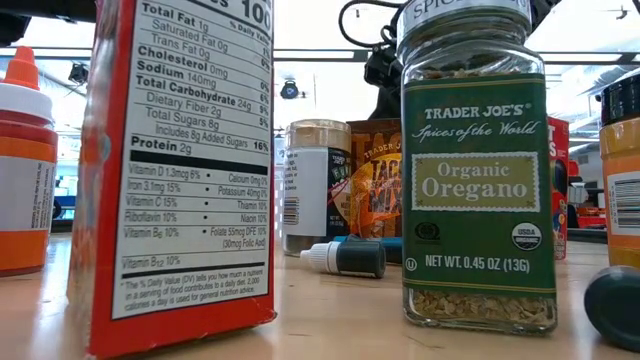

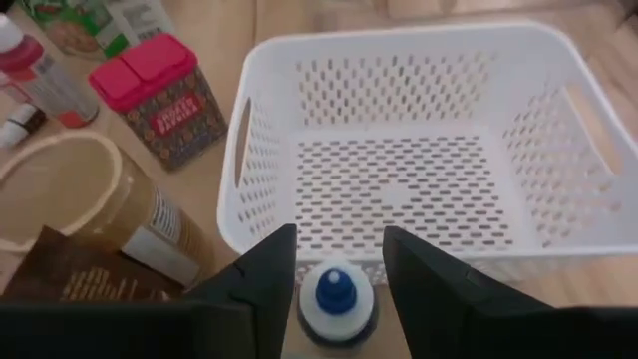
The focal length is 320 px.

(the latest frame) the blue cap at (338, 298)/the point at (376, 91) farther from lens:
point at (376, 91)
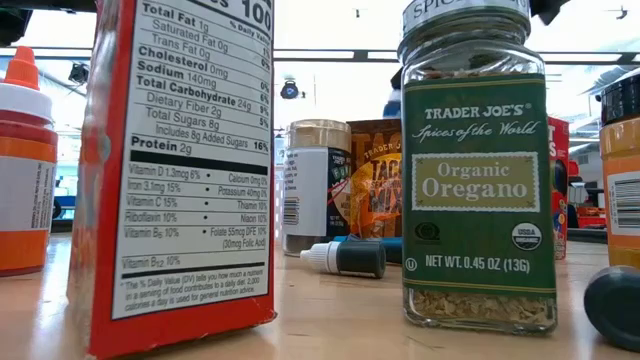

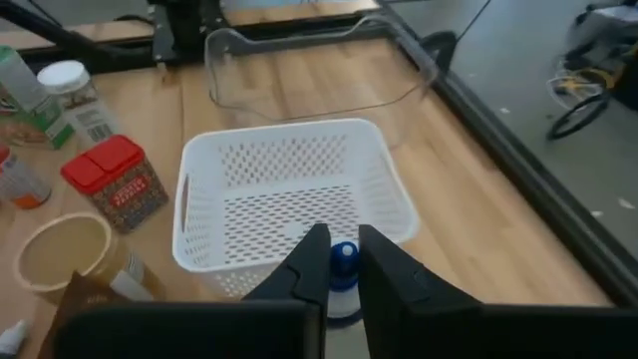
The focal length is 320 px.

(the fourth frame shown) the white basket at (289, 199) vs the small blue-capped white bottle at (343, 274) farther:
white basket
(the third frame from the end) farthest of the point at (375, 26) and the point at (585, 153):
point at (375, 26)
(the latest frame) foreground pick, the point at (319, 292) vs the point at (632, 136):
point at (319, 292)
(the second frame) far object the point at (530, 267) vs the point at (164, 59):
point at (164, 59)
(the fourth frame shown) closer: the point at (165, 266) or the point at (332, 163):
point at (165, 266)
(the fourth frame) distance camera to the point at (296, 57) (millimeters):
574
